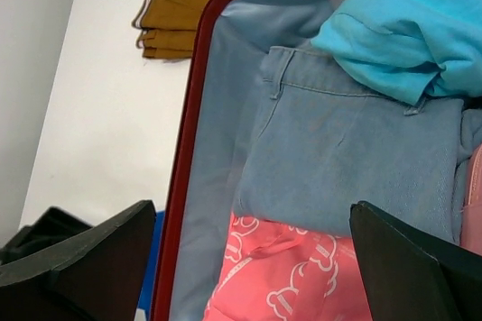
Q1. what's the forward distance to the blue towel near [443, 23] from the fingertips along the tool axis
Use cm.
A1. 13 cm.

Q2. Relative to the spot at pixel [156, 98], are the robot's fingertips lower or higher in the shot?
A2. Lower.

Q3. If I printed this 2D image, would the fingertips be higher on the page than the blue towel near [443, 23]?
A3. No.

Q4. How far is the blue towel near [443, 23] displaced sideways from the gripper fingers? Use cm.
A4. Right by 12 cm.

